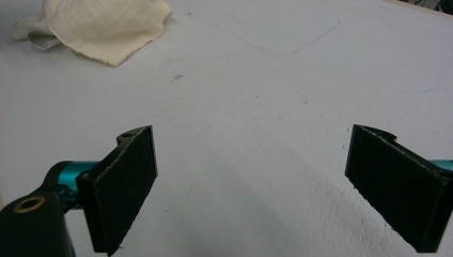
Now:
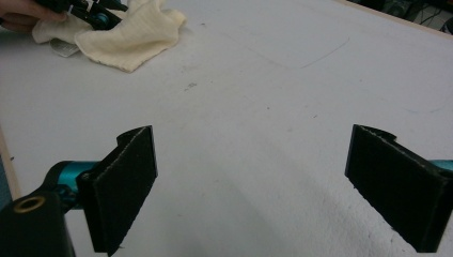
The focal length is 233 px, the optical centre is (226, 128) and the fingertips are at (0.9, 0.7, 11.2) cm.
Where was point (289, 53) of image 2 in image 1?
[277, 39]
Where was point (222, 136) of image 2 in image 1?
[210, 127]
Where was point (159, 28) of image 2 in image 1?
[144, 14]
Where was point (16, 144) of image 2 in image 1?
out of view
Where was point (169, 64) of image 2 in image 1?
[154, 57]
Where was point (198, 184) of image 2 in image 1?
[186, 178]
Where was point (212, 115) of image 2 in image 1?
[199, 106]
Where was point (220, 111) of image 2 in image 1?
[207, 102]
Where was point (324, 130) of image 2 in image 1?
[315, 116]
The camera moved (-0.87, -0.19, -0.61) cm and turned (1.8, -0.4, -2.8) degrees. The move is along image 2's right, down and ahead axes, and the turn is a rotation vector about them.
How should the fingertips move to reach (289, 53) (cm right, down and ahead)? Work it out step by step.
In image 1: (277, 39)
Lens distortion: small
Without the rotation = (277, 39) rotated by (-1.8, 0.4, 2.8) degrees = (282, 50)
Disparity in x = 282 − 289 = -7 px, too small to triangulate
Depth ≈ 29.3 cm
Right of the camera = (x − centre x) × depth / focal length = (289 − 226) × 29.3 / 233 = 7.9 cm
Down from the camera = (y − centre y) × depth / focal length = (53 − 128) × 29.3 / 233 = -9.4 cm
From the fingertips = (right, down, depth) − fingertips = (7.9, -9.4, 29.3) − (0.9, 0.7, 11.2) = (7.0, -10.1, 18.1) cm
Between the fingers? no
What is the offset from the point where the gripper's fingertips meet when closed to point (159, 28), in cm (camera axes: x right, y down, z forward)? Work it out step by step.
In image 1: (144, 14)
Lens distortion: small
Without the rotation = (144, 14) rotated by (-1.8, 0.4, 2.8) degrees = (152, 19)
Disparity in y = 19 − 28 = -9 px, too small to triangulate
Depth ≈ 28.3 cm
Right of the camera = (x − centre x) × depth / focal length = (159 − 226) × 28.3 / 233 = -8.1 cm
Down from the camera = (y − centre y) × depth / focal length = (28 − 128) × 28.3 / 233 = -12.1 cm
From the fingertips = (right, down, depth) − fingertips = (-8.1, -12.1, 28.3) − (0.9, 0.7, 11.2) = (-9.0, -12.8, 17.1) cm
Between the fingers? no
